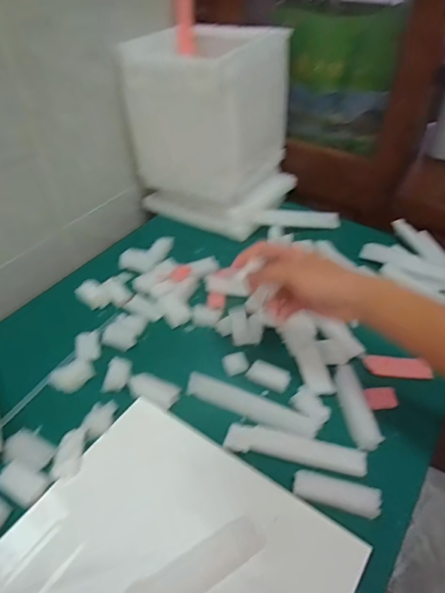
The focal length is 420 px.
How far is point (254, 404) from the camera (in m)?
0.502
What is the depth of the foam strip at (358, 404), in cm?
50.8
